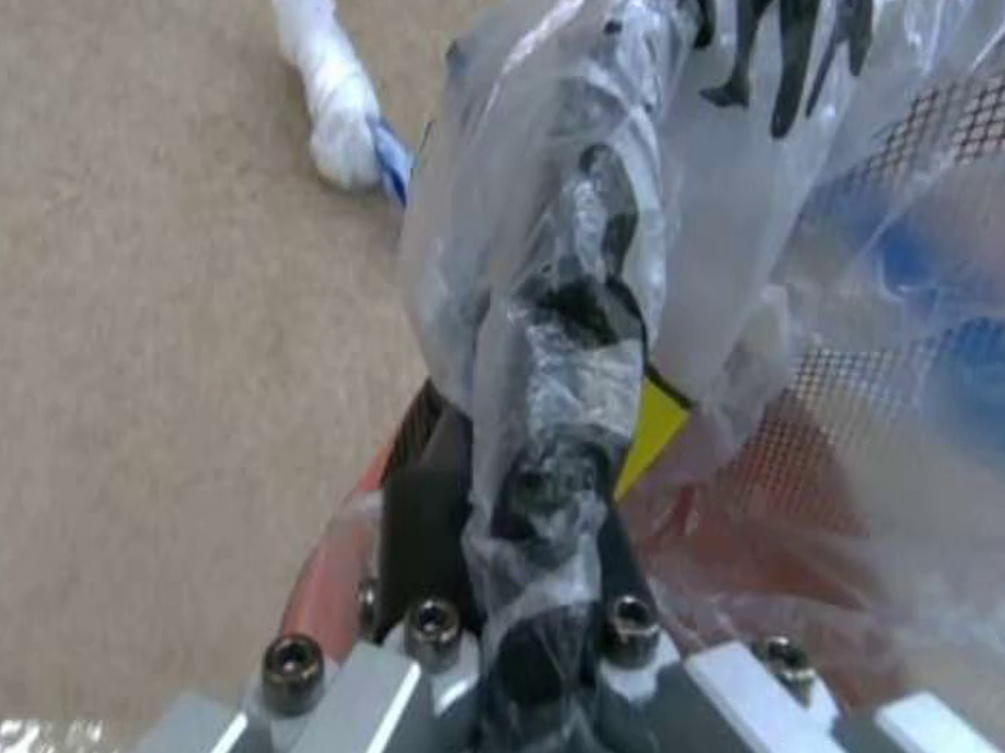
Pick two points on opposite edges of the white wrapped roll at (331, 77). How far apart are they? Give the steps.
True span ≈ 4.8 cm
Edges: (301, 87), (363, 68)
Apparent span = √((363 − 301)² + (87 − 68)²) = 65 px
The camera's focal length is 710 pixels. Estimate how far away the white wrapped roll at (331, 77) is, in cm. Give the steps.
Distance = focal length × true span ÷ apparent span = 710 × 4.8 ÷ 65 = 52.4 cm
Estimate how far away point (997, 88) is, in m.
0.140
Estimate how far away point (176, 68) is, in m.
0.540
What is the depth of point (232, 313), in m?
0.498
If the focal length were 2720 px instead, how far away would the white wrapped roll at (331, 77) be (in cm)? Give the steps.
Distance = focal length × true span ÷ apparent span = 2720 × 4.8 ÷ 65 = 200.9 cm
